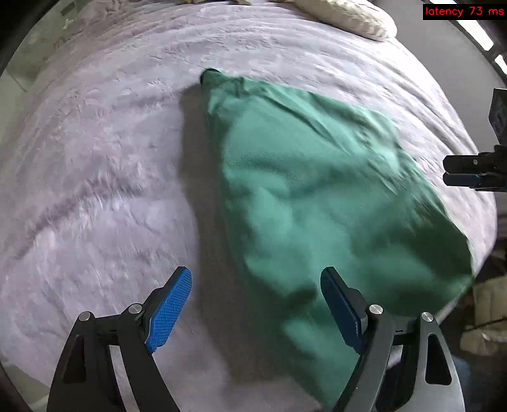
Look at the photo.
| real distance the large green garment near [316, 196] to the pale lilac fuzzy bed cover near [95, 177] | 0.28 meters |
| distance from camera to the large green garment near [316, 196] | 0.16 meters |
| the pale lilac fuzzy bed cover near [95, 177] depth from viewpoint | 0.20 meters |
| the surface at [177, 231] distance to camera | 0.19 meters |
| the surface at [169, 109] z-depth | 0.23 meters |
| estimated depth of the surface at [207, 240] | 0.19 meters |
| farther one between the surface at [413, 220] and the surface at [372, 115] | the surface at [372, 115] |
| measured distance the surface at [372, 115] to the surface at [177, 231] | 0.28 meters |
